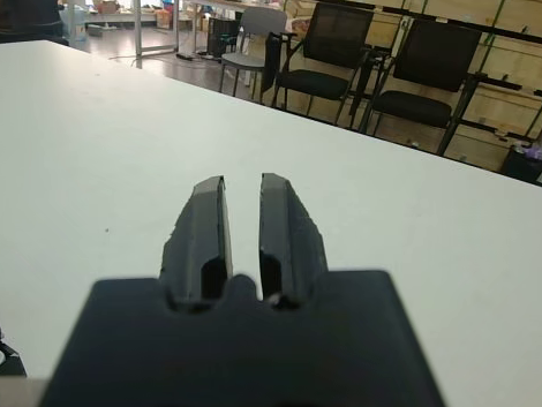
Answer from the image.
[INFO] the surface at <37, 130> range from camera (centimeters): 41
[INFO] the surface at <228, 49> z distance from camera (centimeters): 425
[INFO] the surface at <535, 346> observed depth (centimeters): 26
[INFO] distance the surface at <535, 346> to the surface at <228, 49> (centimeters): 454
